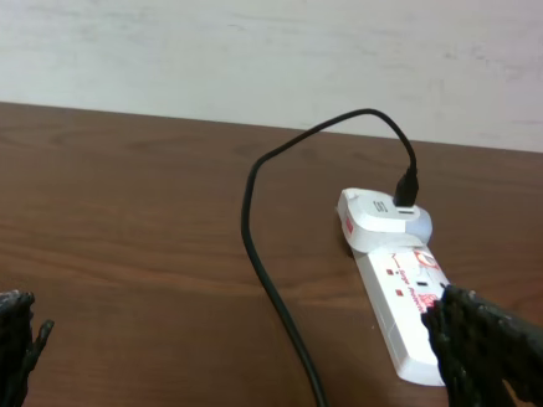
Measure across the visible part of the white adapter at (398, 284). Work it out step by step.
Physical size: about 6.2 cm
Edge pixels: (369, 296), (440, 269)
Size in pixels = sqrt((440 - 369)^2 + (296 - 269)^2) = 76 px
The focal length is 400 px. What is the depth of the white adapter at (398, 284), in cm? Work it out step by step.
Depth = focal length * physical size / size in pixels = 400 * 6.2 / 76 = 32.6 cm
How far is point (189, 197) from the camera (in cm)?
43.0
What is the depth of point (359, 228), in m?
0.33
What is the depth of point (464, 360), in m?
0.09
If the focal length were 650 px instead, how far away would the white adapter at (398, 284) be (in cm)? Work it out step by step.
Depth = focal length * physical size / size in pixels = 650 * 6.2 / 76 = 53.0 cm
